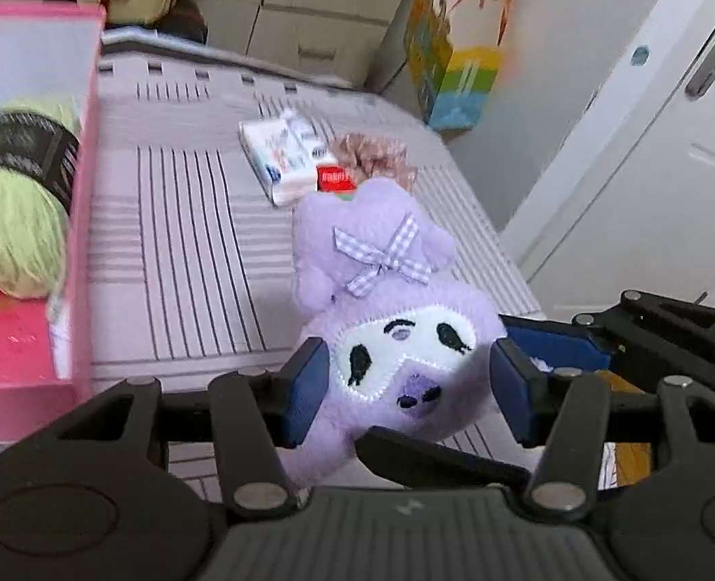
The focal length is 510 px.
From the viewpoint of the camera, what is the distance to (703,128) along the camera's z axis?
29.63 inches

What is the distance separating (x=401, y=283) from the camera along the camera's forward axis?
182 millimetres

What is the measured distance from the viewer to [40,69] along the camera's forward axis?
0.311 metres

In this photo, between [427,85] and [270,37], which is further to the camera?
[270,37]

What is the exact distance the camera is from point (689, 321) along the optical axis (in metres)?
0.169

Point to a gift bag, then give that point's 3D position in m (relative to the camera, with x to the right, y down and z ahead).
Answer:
(452, 73), at (0.158, -0.368, 0.799)

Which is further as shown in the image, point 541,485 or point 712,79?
point 712,79

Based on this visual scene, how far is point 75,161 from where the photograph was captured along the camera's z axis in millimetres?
261

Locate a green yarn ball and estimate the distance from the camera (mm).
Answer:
[9, 219], 222 mm

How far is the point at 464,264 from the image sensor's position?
45.8 centimetres

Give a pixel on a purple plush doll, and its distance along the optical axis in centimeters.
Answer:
(394, 328), 17.2 centimeters

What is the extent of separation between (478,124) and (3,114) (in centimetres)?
84.3

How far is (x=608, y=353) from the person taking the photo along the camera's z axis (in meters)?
0.167

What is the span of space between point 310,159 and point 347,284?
0.888 feet

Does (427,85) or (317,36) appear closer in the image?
(427,85)

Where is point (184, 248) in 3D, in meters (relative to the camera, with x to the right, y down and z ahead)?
(-0.126, -0.028, 0.355)

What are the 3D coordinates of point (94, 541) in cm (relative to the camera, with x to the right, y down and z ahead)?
(-3.4, 3.3, 5.3)

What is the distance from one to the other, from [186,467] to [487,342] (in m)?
0.186

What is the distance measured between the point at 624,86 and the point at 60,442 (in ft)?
2.654

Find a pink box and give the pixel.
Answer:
[78, 246]

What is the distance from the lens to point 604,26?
0.629m
